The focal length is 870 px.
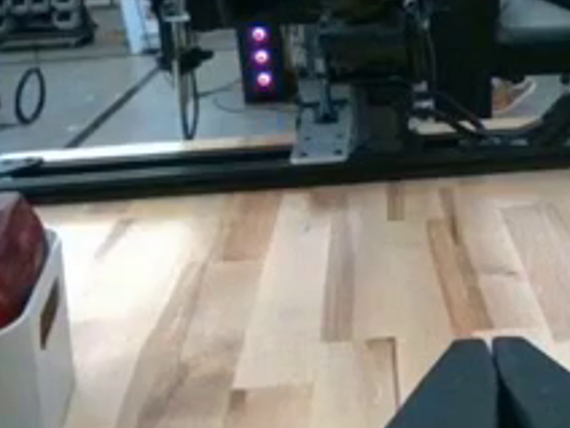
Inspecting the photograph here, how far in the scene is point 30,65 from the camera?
489.4cm

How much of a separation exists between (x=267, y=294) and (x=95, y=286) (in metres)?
0.126

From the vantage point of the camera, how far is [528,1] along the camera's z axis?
44.22 inches

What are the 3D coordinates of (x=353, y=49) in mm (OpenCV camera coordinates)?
(58, -134, 716)

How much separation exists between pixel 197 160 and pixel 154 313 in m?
0.283

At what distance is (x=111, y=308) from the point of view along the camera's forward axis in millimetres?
578

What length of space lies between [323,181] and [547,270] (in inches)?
10.30

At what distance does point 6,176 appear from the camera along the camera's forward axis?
0.828 meters

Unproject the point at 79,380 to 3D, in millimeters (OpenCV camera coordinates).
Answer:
(-110, 91, 496)

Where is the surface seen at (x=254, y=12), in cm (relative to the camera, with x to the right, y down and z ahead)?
(-1.9, -13.2, 58.1)

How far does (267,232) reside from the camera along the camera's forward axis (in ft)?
2.198

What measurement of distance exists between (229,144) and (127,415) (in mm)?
461

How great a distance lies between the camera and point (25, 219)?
43.1 centimetres

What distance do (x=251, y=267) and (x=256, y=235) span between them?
0.058 metres

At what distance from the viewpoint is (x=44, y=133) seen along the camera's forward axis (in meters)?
4.068

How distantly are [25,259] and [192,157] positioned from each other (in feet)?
1.376

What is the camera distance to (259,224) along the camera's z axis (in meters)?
0.691

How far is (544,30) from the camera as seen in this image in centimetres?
99.9
